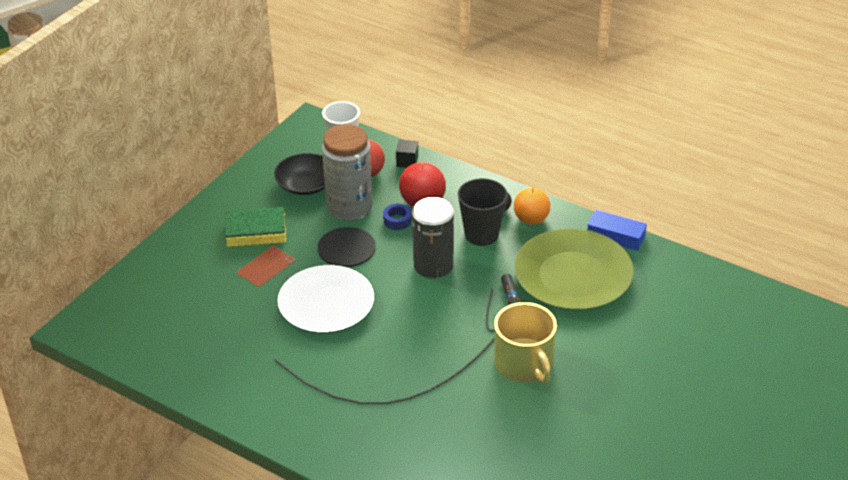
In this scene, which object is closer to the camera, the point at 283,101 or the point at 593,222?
the point at 593,222

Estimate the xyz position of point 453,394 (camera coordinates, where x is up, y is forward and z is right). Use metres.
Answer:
(-0.230, 2.112, 0.044)

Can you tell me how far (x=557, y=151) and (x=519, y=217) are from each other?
4.079ft

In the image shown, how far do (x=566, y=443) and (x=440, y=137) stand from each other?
5.605 feet

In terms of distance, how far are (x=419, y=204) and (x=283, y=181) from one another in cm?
33.2

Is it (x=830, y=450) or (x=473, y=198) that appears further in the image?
(x=473, y=198)

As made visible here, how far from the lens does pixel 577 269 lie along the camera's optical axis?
230.9cm

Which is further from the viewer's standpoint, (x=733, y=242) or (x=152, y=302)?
(x=733, y=242)

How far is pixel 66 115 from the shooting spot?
2225 mm

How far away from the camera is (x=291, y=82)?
3.837 m

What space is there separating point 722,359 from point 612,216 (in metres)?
0.336

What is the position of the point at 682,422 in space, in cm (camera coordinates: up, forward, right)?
(-26.6, 206.6, 37.6)

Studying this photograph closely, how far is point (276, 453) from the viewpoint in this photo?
2.030 meters

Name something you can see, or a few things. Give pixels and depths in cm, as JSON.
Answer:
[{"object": "bowl", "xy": [301, 174], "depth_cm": 250.3}, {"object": "card", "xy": [265, 266], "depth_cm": 232.7}]

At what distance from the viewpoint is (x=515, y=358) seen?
209.9 centimetres

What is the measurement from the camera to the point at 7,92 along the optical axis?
209.4cm

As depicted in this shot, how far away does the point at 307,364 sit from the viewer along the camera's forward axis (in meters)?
2.161

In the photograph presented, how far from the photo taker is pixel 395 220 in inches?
93.82
